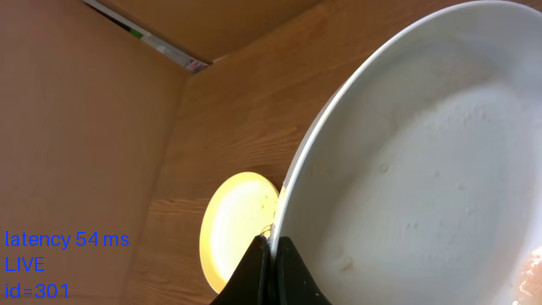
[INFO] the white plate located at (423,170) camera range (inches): 5.3
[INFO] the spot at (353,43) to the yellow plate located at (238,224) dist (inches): 13.4
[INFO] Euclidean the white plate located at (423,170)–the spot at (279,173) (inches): 12.2
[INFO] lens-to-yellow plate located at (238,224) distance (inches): 17.8
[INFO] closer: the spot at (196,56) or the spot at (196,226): spot at (196,226)
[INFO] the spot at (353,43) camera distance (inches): 16.7
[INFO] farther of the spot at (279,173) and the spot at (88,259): spot at (88,259)
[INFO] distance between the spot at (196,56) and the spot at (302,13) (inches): 14.1
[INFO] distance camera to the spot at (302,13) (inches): 21.4
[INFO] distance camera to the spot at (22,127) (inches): 22.1
